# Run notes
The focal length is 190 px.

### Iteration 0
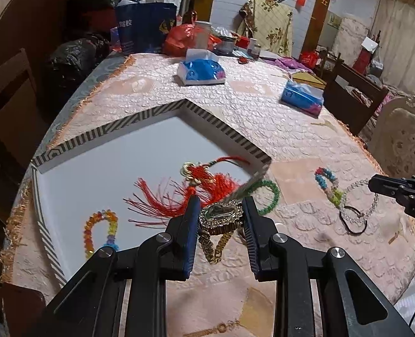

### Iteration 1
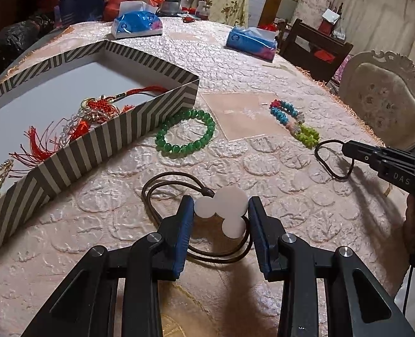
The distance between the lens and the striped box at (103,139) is 13.0 cm.
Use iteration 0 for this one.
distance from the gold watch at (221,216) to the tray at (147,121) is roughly 29.4 cm
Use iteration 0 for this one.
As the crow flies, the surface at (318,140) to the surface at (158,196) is 38.9 cm.
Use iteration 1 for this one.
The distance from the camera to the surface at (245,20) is 241.1 cm.
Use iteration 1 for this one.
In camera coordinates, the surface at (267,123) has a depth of 22.8 cm.
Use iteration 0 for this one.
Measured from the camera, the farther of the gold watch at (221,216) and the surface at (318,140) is the surface at (318,140).
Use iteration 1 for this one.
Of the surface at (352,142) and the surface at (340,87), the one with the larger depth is the surface at (340,87).
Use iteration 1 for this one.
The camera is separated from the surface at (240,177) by 16.4 cm.
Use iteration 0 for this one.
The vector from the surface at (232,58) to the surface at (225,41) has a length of 9.5 cm.
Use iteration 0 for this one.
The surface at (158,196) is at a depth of 26.0 cm.
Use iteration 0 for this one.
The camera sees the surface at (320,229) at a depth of 24.8 cm.
